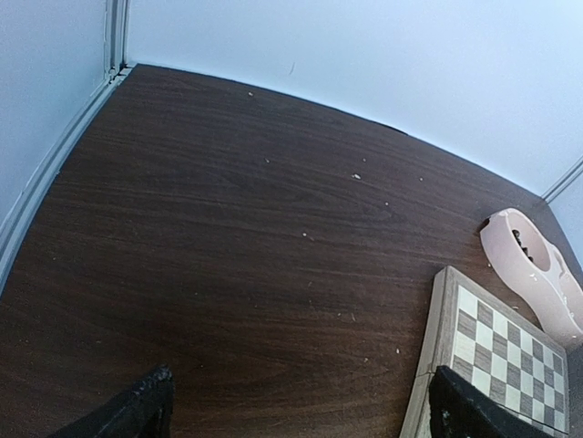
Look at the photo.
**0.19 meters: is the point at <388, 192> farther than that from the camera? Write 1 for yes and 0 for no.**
1

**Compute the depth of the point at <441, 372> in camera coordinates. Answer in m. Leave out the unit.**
0.087

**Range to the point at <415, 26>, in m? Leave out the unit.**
0.420

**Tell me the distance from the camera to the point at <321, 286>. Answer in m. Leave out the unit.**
0.289

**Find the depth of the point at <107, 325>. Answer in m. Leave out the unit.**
0.197

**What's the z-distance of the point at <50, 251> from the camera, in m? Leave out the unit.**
0.207

